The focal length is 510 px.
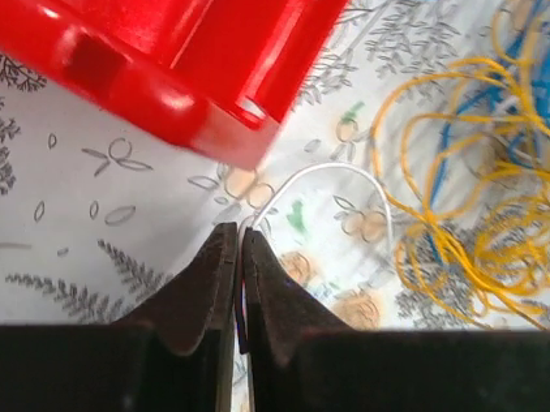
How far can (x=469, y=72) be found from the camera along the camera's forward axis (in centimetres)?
20.0

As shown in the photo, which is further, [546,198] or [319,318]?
[546,198]

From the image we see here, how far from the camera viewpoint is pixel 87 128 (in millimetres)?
144

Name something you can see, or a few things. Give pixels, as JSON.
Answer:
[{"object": "white cable", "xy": [327, 166]}]

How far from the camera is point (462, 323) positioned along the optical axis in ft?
0.80

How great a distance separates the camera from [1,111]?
0.13 metres

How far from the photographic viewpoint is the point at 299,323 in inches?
3.15

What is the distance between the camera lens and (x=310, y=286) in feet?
0.65

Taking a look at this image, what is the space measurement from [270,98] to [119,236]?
72 mm

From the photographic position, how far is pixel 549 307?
27.1cm

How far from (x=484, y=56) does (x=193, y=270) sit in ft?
0.51

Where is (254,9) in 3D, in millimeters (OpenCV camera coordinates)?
(-5, -49, 124)

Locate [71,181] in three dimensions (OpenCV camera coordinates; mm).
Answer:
(-60, -7, 147)

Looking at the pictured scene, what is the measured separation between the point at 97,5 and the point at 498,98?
0.521ft

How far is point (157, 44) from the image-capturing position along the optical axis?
14.1 cm

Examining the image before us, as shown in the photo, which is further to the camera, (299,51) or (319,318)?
(299,51)

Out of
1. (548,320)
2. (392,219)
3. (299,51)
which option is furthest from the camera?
(548,320)

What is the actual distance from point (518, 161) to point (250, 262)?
162mm
